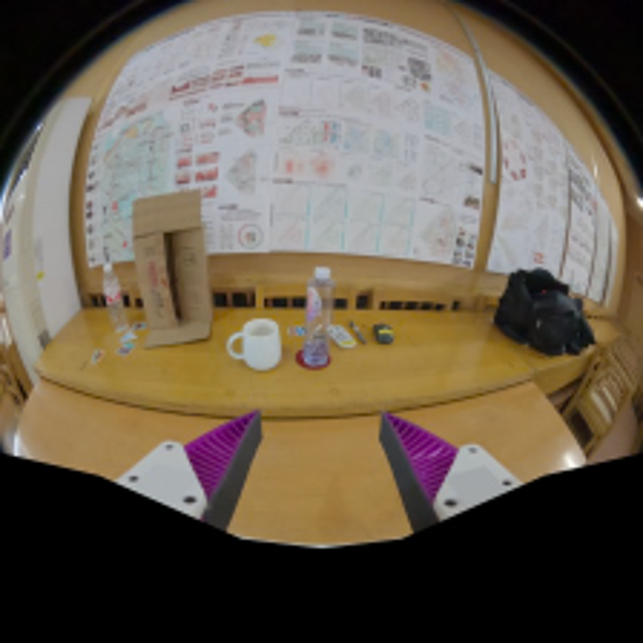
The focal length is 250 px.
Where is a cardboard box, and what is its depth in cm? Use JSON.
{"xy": [167, 231], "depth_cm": 55.4}
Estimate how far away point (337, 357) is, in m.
0.647
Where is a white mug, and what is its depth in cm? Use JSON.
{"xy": [262, 343], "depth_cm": 53.1}
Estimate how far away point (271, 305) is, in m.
0.892
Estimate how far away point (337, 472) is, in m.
0.404
